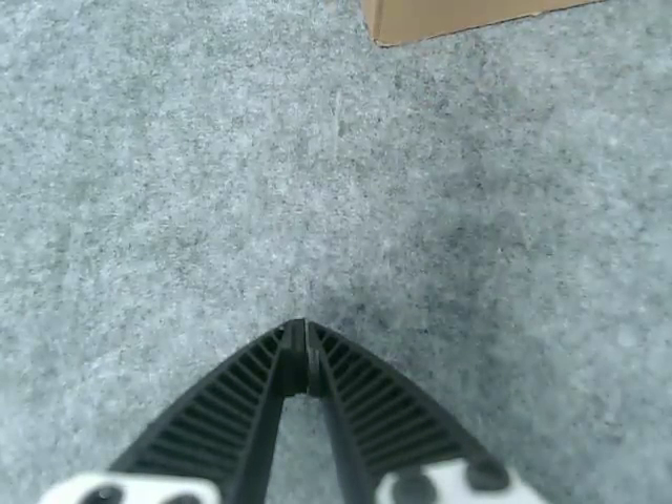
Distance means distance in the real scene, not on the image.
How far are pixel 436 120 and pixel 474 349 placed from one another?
85mm

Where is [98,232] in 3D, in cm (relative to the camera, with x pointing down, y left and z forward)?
(-0.7, 8.2, 16.4)

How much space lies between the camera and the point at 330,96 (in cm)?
18.1

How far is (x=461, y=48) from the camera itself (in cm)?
18.8

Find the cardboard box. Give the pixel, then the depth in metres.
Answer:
[463,16], 0.186 metres

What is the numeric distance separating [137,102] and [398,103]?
0.099 metres

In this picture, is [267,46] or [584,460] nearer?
[584,460]

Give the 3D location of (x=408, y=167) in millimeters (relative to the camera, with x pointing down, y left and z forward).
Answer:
(-31, -27, 173)

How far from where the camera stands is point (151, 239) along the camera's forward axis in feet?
0.538

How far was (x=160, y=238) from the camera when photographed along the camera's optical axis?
164 mm

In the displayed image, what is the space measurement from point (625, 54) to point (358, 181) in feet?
0.396

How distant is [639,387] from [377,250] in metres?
0.095

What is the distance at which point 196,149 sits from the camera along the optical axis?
17.4 cm

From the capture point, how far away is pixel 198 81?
182mm

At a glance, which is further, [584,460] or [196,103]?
[196,103]

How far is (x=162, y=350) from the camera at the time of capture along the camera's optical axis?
0.502ft

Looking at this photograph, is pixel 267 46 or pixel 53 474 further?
pixel 267 46

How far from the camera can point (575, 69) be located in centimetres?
18.6
